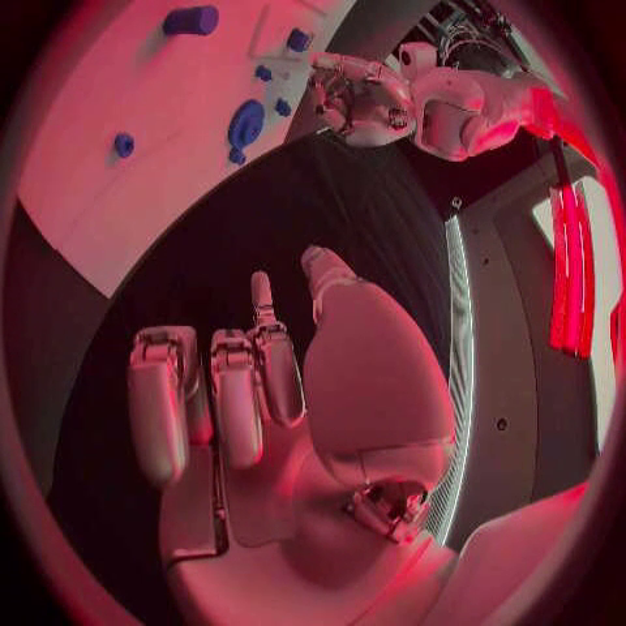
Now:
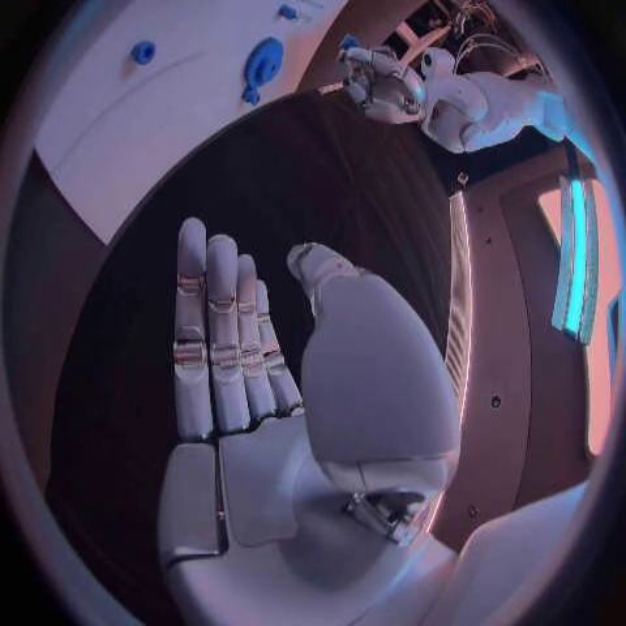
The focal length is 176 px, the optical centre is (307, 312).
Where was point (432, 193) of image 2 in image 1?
[427, 222]
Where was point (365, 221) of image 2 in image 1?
[361, 259]
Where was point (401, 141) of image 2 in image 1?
[394, 175]
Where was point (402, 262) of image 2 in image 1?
[399, 296]
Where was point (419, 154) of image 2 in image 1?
[413, 185]
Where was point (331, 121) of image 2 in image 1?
[326, 163]
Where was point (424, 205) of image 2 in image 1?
[420, 236]
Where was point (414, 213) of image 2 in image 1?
[409, 245]
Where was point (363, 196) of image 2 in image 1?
[358, 234]
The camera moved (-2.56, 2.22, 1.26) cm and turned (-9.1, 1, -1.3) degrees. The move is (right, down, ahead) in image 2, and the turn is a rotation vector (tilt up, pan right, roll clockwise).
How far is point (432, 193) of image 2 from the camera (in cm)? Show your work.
Match in image 1: (427, 222)
Lens distortion: too large to triangulate
Depth ~ 149.0 cm
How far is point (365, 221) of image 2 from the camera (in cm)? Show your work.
Match in image 1: (361, 259)
Lens distortion: too large to triangulate
Depth ~ 84.7 cm
